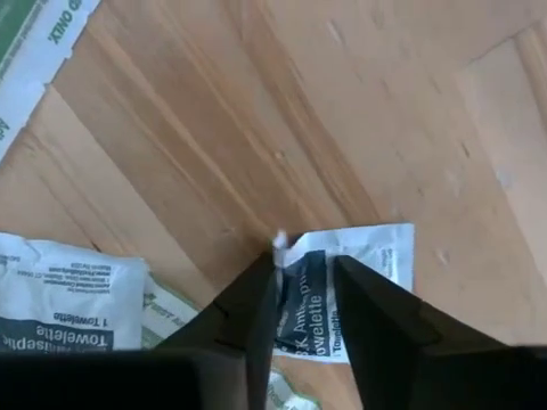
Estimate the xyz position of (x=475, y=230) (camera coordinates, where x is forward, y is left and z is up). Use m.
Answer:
(0.107, -0.059, -0.007)

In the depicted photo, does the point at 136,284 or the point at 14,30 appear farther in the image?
the point at 136,284

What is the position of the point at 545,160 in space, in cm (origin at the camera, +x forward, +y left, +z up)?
(10.2, -7.5, 1.2)

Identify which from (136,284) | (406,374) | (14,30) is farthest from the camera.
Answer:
(136,284)

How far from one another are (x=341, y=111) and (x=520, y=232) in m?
0.065

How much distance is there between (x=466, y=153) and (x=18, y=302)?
13.0cm

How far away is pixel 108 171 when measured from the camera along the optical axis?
9.4 centimetres

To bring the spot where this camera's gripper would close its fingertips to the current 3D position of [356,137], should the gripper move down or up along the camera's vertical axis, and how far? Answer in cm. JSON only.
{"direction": "up", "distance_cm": 3.7}

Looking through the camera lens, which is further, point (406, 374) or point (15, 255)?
point (15, 255)

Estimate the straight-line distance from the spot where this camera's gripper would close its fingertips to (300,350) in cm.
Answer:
2.4

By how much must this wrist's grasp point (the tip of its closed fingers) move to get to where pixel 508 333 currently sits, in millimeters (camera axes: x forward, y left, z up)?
(9, -66, -22)

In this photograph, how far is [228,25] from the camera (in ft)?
0.284

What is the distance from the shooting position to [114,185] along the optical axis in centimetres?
9.5

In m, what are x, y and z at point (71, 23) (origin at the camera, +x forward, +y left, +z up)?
(0.084, 0.046, 0.042)

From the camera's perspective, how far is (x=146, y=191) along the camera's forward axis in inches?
3.80

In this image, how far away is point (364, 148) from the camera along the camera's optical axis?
0.320 ft

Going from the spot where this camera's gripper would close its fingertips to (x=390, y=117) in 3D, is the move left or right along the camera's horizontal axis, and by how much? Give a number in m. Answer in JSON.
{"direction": "right", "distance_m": 0.020}

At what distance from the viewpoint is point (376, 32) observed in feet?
0.293

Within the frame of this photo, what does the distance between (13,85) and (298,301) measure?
91 mm

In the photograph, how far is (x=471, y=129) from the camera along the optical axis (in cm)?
9.8

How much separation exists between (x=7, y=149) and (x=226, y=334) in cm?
7.4

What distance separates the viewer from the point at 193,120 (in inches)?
3.64

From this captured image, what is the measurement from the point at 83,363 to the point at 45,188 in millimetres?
74

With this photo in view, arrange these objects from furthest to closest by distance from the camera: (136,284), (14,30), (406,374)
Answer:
(136,284) > (14,30) > (406,374)

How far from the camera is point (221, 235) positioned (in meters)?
0.102

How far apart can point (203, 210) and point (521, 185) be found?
8.9 centimetres
